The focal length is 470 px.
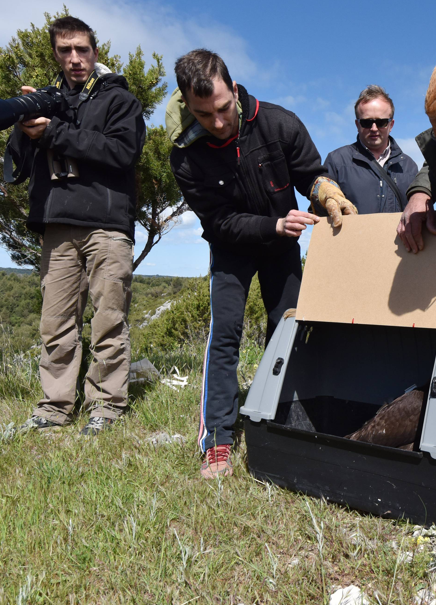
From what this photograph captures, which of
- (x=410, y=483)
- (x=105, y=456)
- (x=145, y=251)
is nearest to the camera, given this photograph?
(x=410, y=483)

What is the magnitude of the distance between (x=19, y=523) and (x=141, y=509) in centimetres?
44

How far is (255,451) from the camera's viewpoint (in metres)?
1.97

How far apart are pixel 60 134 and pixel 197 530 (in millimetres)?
2197

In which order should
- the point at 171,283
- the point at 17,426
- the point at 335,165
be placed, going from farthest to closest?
the point at 171,283, the point at 335,165, the point at 17,426

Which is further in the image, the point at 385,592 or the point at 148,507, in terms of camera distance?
the point at 148,507

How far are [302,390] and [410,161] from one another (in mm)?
2090

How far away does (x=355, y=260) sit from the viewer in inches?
78.3

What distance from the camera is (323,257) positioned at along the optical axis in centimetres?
208

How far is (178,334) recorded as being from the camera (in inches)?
364

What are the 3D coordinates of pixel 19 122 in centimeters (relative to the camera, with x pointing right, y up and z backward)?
(-113, 103, -266)

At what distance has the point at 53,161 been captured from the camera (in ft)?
9.06

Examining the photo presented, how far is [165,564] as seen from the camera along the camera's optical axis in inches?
58.2

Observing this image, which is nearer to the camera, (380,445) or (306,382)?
(380,445)

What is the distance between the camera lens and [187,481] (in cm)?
203

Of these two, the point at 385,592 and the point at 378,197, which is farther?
the point at 378,197

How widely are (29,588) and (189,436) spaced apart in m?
1.19

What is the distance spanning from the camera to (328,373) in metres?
2.47

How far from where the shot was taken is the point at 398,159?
3.38 metres

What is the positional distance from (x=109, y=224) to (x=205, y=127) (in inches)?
35.6

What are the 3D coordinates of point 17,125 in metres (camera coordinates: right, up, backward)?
(-1.17, 1.04, -2.74)

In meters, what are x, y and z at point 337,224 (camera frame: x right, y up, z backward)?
(0.53, 0.34, -2.06)

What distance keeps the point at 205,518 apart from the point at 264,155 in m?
1.69
